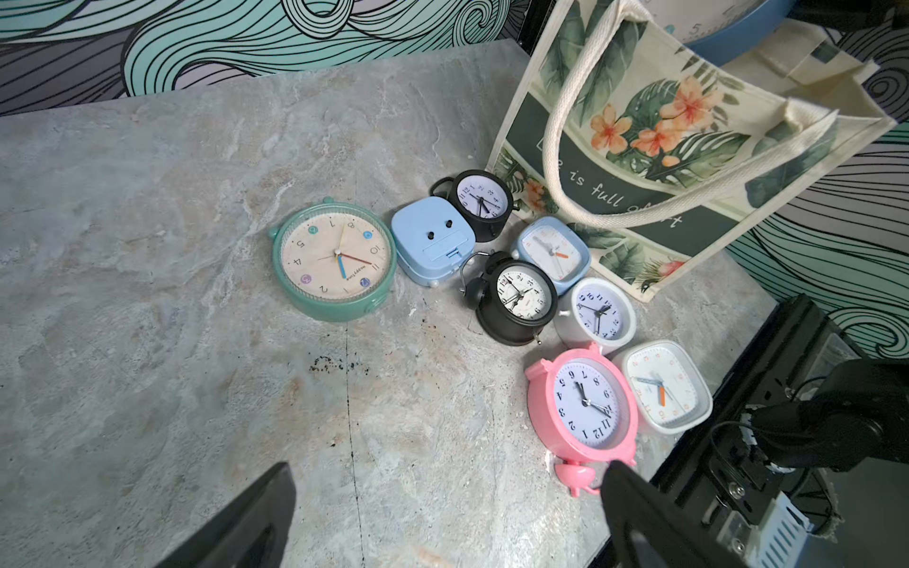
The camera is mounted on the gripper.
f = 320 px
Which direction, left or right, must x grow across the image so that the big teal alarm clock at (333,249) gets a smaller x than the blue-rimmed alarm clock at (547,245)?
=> right
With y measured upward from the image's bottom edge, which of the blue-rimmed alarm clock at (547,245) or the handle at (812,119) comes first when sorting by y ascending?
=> the blue-rimmed alarm clock
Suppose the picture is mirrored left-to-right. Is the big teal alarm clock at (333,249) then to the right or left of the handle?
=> right
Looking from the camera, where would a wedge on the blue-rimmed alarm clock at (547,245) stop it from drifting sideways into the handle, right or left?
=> right
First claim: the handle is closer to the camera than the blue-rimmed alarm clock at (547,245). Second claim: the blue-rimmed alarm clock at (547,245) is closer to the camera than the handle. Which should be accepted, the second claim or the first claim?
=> the first claim
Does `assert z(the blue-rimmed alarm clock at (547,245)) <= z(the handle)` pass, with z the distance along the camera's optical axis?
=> no
